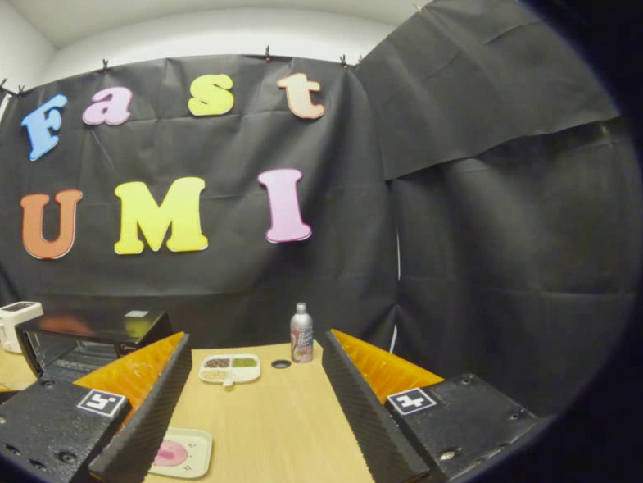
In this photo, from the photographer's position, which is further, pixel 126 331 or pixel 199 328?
pixel 199 328

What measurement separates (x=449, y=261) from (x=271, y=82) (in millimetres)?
1064

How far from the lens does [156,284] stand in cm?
76.2

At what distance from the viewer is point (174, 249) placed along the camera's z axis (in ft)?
2.606

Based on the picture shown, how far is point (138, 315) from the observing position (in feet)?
1.623

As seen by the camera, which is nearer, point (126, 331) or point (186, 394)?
point (126, 331)

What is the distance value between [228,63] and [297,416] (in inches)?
57.05

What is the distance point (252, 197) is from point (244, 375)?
2.157 feet

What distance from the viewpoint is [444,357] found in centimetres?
75.0

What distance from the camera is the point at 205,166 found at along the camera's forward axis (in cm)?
85.2

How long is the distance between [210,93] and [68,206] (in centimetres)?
78.5

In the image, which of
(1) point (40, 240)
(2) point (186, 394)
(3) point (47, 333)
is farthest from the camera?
(1) point (40, 240)

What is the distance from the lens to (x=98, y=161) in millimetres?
685

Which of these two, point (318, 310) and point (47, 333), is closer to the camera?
point (47, 333)

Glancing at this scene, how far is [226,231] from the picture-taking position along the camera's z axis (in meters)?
0.860

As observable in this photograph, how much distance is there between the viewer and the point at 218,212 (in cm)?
85.6

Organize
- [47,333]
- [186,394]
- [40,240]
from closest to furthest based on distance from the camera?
[47,333], [186,394], [40,240]

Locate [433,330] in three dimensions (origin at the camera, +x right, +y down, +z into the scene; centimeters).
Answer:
(40.9, 34.1, 81.2)

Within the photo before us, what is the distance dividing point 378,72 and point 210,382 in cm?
141.1

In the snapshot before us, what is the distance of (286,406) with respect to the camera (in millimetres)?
444

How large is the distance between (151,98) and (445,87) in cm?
114.3

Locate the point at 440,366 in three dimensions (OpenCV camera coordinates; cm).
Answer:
(44.5, 47.5, 75.5)

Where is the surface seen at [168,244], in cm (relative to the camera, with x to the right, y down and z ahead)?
(-52.2, 1.6, 78.9)
